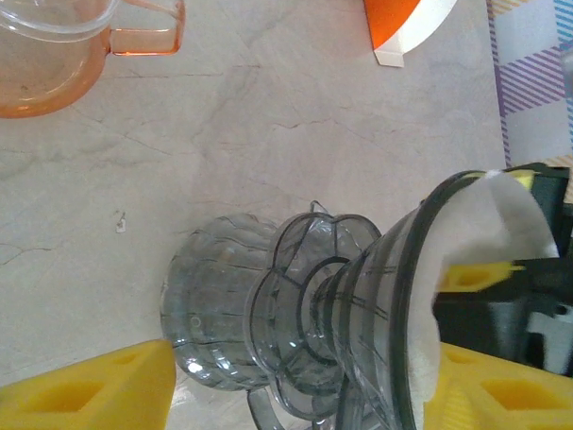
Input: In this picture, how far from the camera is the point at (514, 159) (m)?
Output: 0.641 m
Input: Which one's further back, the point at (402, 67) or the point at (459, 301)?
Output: The point at (402, 67)
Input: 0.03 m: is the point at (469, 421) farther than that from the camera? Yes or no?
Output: Yes
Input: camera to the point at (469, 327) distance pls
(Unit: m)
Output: 0.112 m
